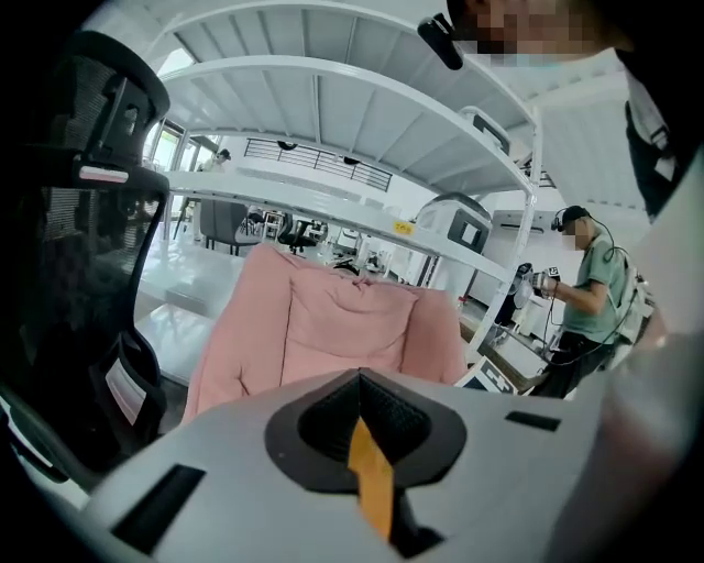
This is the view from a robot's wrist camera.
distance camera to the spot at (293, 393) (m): 0.08
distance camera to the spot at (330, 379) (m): 0.09
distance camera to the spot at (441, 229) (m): 0.62
